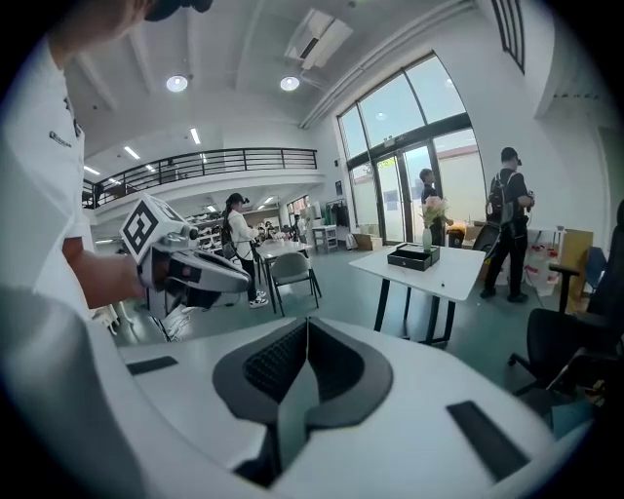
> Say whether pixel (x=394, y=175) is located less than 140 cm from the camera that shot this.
No.
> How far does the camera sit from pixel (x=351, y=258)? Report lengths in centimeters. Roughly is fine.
Looks like 346 cm.
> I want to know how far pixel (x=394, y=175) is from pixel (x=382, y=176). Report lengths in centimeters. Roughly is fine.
Estimated: 36 cm.
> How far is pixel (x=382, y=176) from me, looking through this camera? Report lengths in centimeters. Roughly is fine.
Approximately 354 cm.
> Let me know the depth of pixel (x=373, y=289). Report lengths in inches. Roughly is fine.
It's about 76 in away.
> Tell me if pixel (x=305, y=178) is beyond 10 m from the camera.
No.
